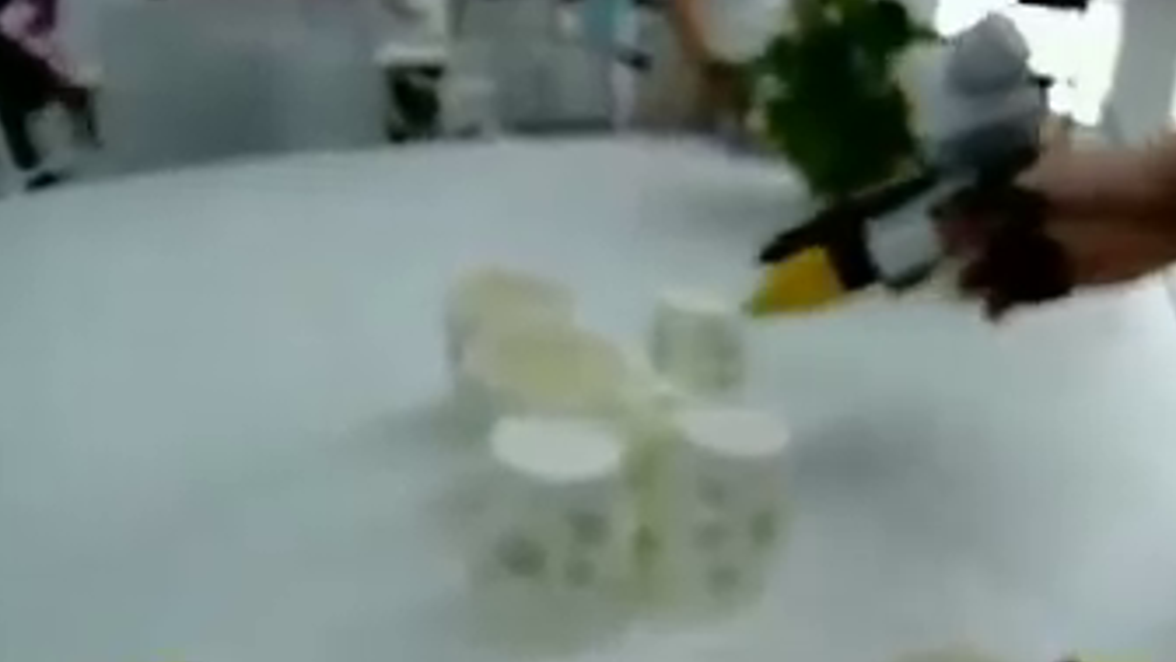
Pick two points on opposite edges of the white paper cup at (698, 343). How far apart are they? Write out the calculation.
Actual size ~ 5.2 cm
Endpoints: (649, 343), (743, 343)
Size in the image = 743 - 649 = 94 px
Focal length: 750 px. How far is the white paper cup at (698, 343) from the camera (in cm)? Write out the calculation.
Depth = focal length * actual size / size in the image = 750 * 5.2 / 94 = 41.5 cm
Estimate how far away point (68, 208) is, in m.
0.727
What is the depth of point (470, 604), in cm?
30.1
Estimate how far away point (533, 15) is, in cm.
264.7
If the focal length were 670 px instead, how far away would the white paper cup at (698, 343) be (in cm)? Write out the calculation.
Depth = focal length * actual size / size in the image = 670 * 5.2 / 94 = 37.1 cm
